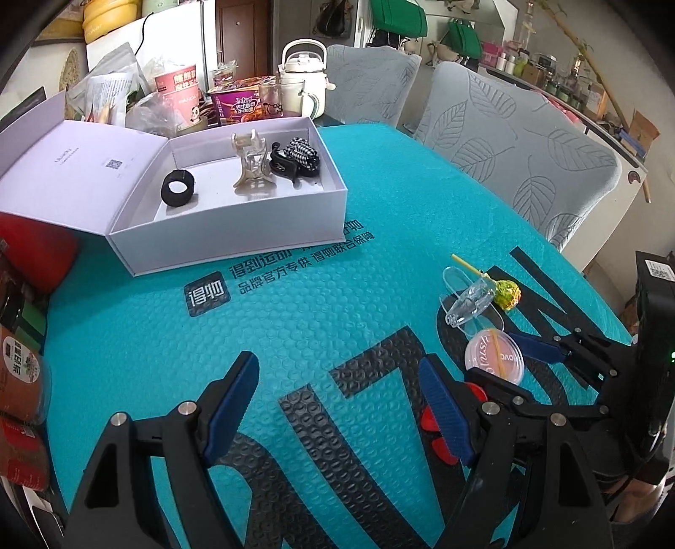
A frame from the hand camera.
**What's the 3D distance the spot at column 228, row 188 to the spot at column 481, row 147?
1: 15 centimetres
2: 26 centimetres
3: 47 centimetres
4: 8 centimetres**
3: 47 centimetres

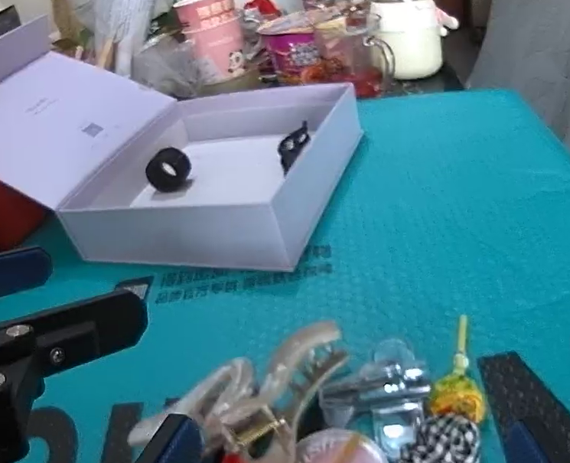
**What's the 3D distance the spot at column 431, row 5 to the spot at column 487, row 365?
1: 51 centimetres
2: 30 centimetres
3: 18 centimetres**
1: 51 centimetres

